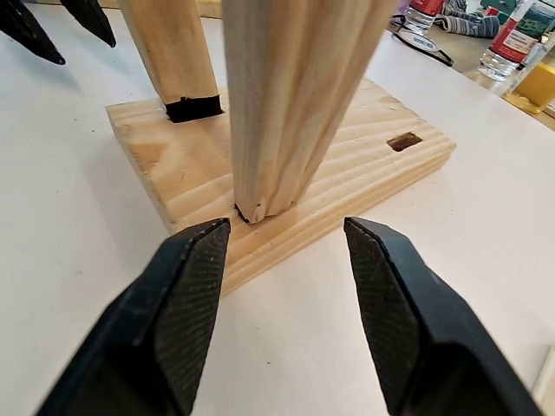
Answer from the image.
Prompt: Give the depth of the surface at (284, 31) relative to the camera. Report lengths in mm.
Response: 63 millimetres, roughly.

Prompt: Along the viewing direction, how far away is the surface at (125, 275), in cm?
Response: 13.7 centimetres from the camera.

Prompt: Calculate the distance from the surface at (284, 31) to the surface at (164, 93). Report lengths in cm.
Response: Around 12.9 centimetres, point to point.

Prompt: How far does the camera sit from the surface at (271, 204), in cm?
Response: Maybe 13.0 centimetres.

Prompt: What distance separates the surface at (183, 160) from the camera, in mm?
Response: Estimated at 156 millimetres.

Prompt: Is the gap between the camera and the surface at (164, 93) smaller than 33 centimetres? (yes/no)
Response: yes

